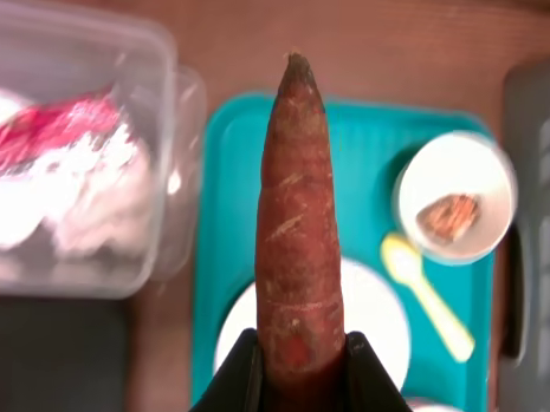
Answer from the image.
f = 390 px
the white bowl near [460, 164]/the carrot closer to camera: the carrot
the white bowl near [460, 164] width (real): 122 mm
